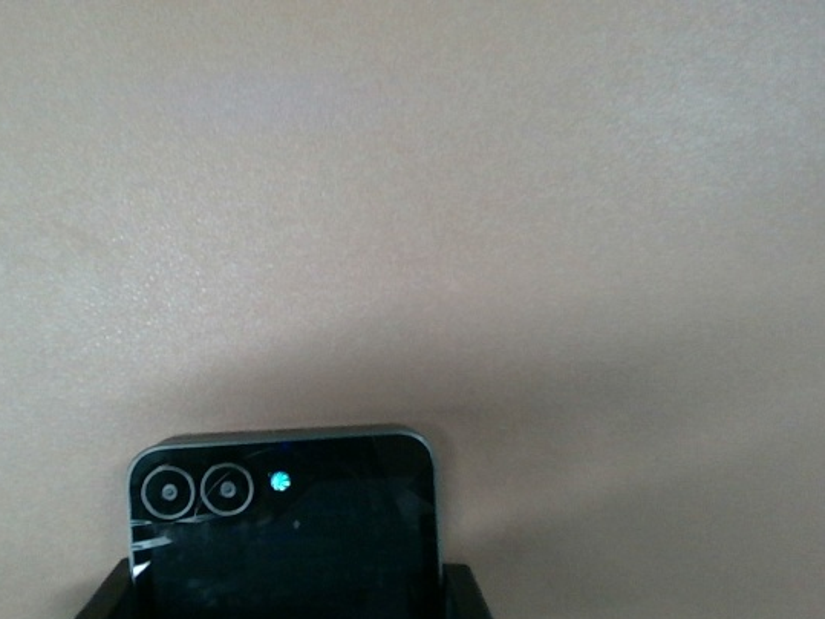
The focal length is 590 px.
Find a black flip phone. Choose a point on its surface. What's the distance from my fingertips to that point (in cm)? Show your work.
Where the fingertips would meet: pixel (300, 586), depth: about 16.4 cm
Black flip phone: pixel (285, 558), depth: about 14.0 cm
Forward = object depth - fingertip depth = 14.0 - 16.4 = -2.4 cm
Right of the fingertips: about -0.2 cm
Down from the fingertips: about -1.5 cm
Total distance = sqrt(forward^2 + right^2 + down^2) = sqrt((-2.4)^2 + (-0.2)^2 + (-1.5)^2) = 2.8 cm
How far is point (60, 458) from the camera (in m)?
0.151
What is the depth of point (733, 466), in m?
0.157
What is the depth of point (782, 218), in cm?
15.5
